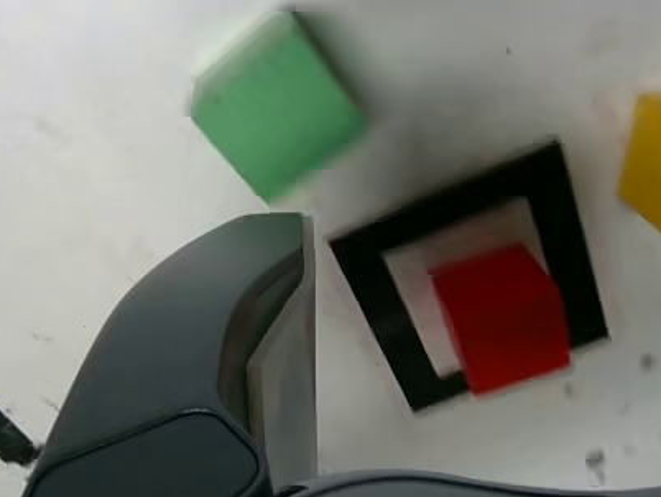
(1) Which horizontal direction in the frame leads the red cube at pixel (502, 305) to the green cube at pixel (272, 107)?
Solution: left
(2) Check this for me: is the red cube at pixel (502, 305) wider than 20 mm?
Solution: yes
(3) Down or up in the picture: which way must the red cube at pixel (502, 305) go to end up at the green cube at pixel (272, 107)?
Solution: up
